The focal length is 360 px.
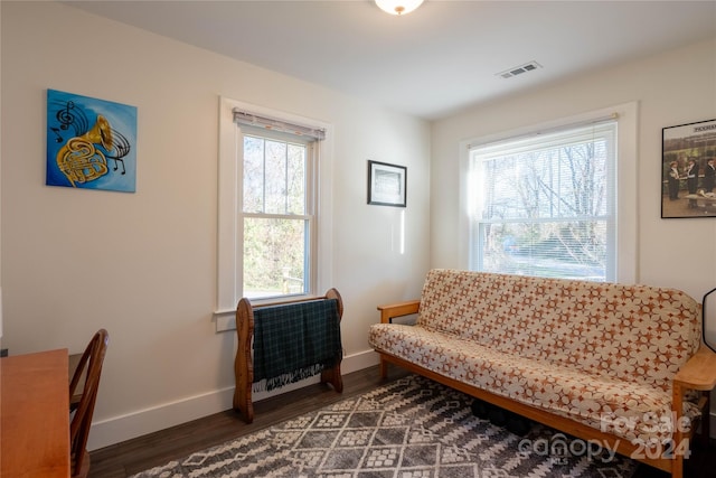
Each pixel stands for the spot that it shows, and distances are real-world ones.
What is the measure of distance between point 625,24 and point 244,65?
2432 mm

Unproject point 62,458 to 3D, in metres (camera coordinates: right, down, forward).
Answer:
(-0.68, 0.51, 0.83)

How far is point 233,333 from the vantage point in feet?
8.54

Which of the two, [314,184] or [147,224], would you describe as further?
[314,184]

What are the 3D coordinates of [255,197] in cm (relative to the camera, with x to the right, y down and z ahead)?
(-78, -32, 274)

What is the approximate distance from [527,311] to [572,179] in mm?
1159

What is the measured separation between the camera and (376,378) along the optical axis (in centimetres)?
312

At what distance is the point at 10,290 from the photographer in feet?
6.06

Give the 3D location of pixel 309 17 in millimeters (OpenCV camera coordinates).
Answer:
(-278, -1266, 2061)

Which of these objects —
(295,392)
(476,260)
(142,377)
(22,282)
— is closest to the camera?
(22,282)

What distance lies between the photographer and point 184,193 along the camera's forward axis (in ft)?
7.78

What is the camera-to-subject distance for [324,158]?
3.05 meters

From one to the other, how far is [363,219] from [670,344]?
229 centimetres

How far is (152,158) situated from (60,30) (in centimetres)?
77

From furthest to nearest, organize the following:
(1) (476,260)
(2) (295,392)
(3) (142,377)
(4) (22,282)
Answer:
(1) (476,260) → (2) (295,392) → (3) (142,377) → (4) (22,282)

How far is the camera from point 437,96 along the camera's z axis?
3207 mm

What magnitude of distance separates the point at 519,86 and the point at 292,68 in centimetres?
185

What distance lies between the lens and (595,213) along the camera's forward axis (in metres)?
2.75

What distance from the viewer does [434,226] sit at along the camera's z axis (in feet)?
12.8

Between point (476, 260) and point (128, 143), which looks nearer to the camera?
point (128, 143)

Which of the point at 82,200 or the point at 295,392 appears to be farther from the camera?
the point at 295,392

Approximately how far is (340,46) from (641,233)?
2422 millimetres

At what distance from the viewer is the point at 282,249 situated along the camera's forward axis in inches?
114
